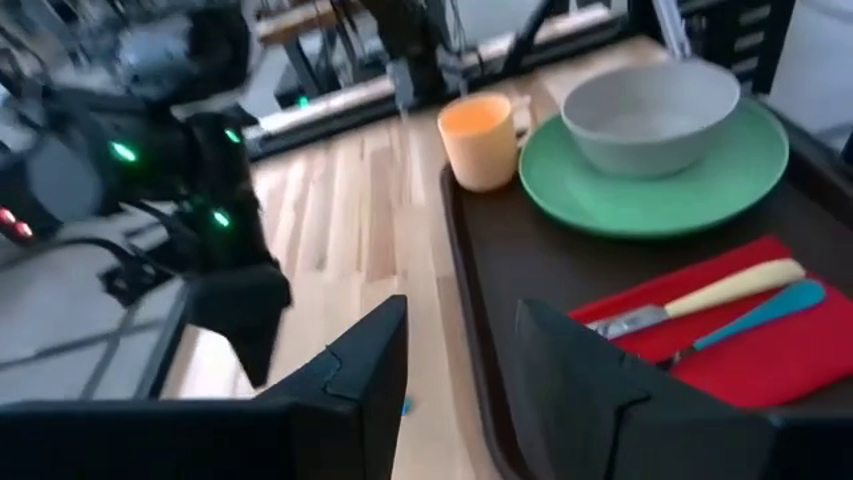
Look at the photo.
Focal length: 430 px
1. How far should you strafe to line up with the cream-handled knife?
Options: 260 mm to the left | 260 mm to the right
260 mm to the right
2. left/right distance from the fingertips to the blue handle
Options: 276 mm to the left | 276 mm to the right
276 mm to the right
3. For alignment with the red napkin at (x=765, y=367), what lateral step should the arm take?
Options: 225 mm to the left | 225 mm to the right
225 mm to the right
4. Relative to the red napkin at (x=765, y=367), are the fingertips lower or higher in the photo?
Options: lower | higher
higher
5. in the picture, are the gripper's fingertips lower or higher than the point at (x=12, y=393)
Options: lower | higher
higher
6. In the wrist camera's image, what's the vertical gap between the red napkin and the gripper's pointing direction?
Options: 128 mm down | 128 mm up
128 mm down
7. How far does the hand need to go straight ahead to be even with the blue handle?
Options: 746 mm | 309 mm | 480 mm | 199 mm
199 mm
